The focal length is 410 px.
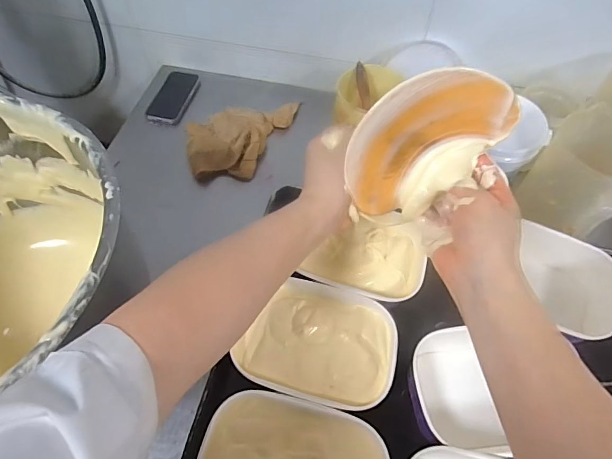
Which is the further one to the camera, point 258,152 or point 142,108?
point 142,108

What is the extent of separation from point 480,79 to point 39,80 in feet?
3.713

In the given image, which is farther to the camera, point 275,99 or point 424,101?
point 275,99

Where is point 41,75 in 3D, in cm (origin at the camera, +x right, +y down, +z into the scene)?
(-69.1, -40.2, 102.7)

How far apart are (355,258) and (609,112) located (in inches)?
18.99

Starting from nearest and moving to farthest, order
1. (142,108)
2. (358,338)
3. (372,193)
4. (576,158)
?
(372,193) < (358,338) < (576,158) < (142,108)

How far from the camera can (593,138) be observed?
2.018ft

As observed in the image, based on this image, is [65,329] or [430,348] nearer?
[65,329]

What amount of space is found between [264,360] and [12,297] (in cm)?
41.0

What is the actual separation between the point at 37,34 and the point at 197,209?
662mm

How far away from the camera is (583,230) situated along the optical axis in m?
0.604

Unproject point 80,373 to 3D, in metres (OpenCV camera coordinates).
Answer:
(-0.116, 0.074, 0.206)

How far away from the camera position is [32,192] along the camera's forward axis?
1.755ft

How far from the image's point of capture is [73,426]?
0.188m

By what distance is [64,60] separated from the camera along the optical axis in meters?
1.016

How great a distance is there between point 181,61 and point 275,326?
0.735 meters

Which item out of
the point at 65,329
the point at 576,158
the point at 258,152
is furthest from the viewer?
the point at 258,152

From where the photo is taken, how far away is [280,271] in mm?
344

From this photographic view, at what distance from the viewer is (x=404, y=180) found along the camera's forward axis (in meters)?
0.391

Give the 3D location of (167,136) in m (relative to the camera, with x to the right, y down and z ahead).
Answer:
(-0.282, -0.188, 0.816)

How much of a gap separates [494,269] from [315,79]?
0.709 metres

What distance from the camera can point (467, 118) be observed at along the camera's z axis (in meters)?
0.360

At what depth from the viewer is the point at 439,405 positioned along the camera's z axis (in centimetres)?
45.1
